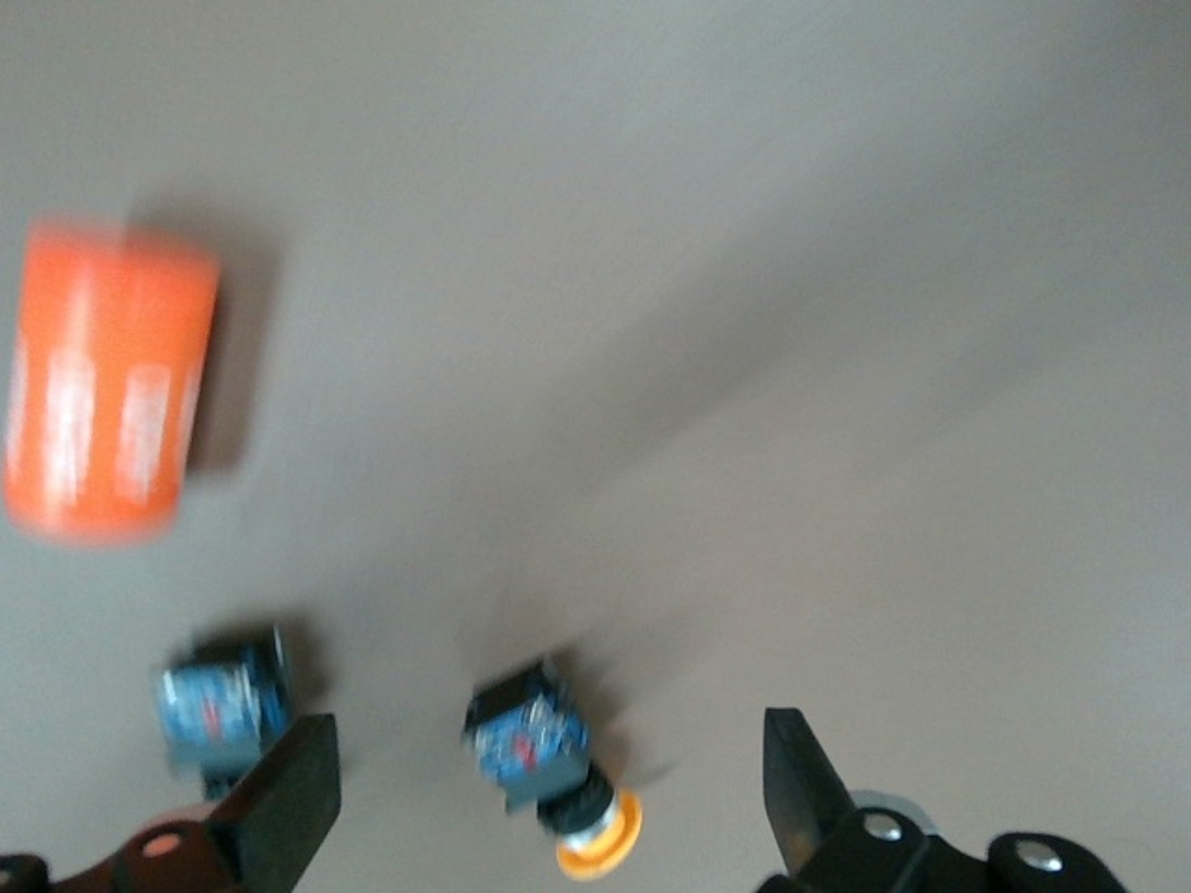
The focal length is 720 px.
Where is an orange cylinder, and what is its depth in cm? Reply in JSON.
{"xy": [118, 306], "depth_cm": 19.4}
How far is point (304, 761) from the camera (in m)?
0.132
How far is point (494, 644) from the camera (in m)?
0.278
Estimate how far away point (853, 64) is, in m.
0.218
